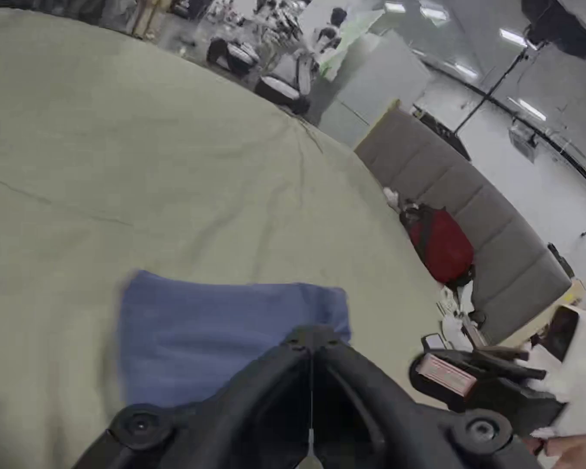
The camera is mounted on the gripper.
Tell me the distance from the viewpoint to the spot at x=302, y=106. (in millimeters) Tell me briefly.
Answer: 2738 mm or so.
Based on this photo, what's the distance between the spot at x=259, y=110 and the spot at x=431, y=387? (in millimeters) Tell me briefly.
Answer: Roughly 834 mm in a straight line.
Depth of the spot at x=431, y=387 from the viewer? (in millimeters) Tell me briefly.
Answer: I'd estimate 126 mm.
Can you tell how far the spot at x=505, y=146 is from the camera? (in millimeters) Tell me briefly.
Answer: Maybe 3970 mm.
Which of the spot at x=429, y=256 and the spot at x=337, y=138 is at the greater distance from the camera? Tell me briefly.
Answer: the spot at x=337, y=138
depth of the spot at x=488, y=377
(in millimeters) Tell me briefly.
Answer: Looks like 105 mm.
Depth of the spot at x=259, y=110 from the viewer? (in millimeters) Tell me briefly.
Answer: Around 748 mm.
